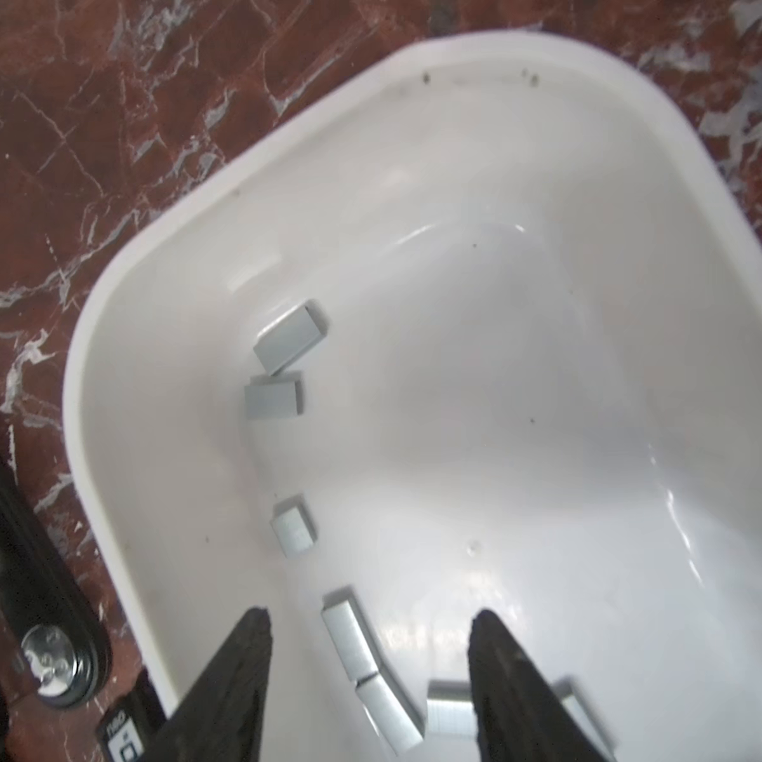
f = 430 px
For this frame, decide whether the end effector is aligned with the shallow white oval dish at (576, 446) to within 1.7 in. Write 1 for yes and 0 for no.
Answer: 0
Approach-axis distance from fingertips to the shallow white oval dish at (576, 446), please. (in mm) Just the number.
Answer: 60
